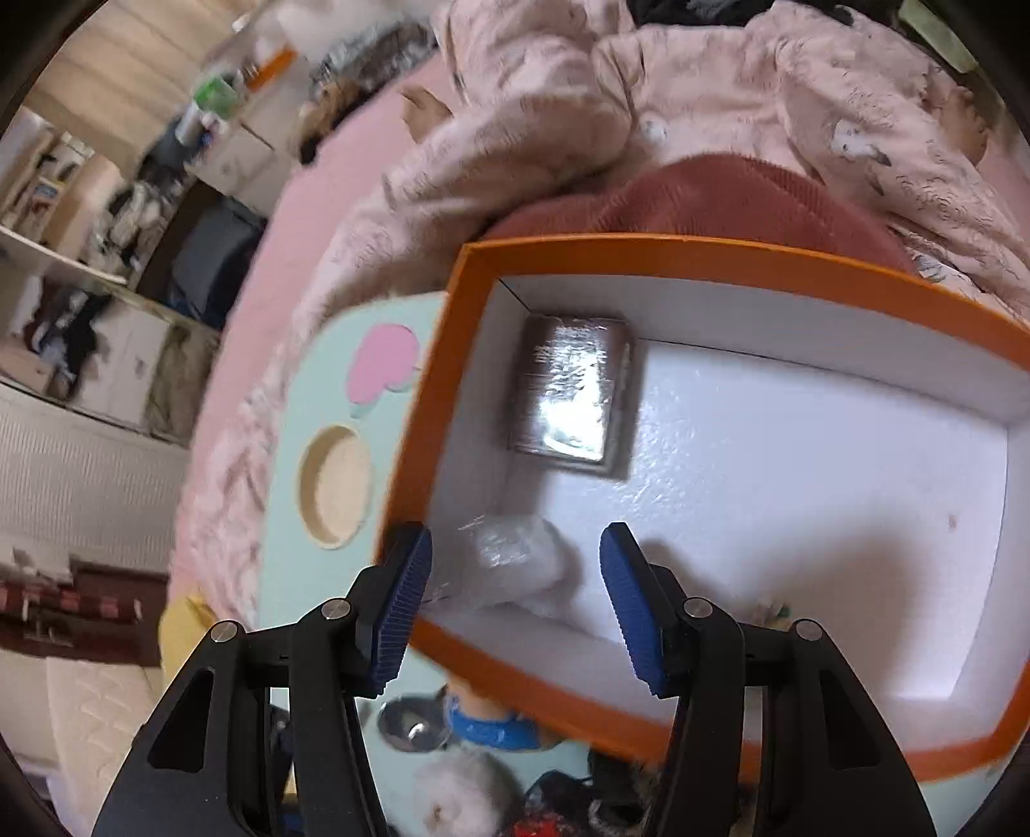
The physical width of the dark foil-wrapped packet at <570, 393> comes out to 4.5 cm.
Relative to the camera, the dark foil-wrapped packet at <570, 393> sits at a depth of 14.6 cm.
